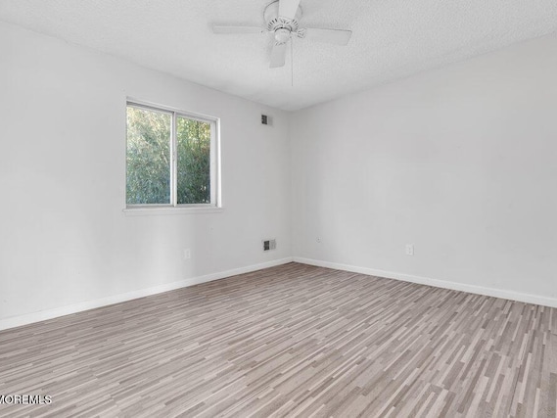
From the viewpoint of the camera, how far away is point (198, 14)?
2359 millimetres

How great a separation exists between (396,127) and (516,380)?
293 centimetres

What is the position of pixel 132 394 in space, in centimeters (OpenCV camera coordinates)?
(-77, 97, 153)

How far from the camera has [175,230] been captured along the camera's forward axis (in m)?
3.47

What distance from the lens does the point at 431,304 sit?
2900mm

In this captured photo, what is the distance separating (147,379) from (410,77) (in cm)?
405

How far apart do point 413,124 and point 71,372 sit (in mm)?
4030

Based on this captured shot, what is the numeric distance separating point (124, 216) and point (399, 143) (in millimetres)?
3358

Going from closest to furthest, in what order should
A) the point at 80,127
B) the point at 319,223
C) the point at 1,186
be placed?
the point at 1,186 → the point at 80,127 → the point at 319,223

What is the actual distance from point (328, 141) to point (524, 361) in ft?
11.2

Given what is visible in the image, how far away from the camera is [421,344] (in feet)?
6.93

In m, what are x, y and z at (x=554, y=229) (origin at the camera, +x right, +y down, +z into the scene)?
(2.53, 0.19, 2.81)

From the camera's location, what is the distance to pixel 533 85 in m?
2.92

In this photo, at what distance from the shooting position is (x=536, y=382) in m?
1.68

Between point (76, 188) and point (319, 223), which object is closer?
point (76, 188)

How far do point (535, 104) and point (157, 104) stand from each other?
152 inches

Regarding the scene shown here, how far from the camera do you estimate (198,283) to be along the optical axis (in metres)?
3.66

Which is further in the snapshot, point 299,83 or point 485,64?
point 299,83

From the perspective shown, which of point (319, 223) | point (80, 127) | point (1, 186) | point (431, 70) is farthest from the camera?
point (319, 223)

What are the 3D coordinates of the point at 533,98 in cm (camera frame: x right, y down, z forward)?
(243, -105, 291)

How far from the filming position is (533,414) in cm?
143

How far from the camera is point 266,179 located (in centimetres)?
463

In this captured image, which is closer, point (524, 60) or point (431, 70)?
point (524, 60)
